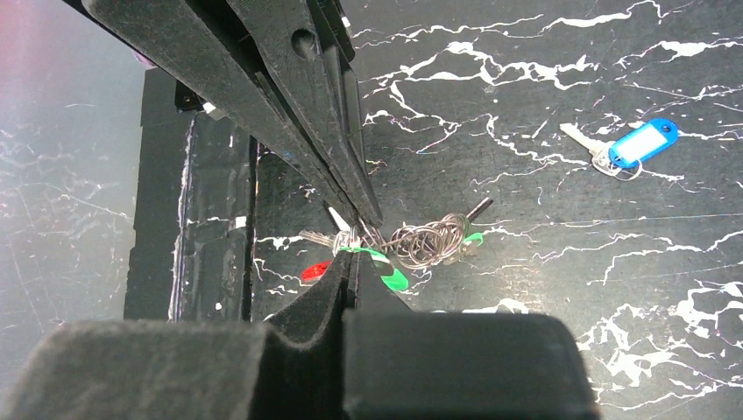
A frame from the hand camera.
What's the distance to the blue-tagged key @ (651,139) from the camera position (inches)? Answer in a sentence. The distance between the lens and the blue-tagged key @ (651,139) is 10.5 in.
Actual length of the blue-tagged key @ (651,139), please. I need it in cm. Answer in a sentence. The estimated length of the blue-tagged key @ (651,139) is 5.1 cm.
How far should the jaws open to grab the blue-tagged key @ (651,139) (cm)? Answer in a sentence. The width of the blue-tagged key @ (651,139) is 2.2 cm.
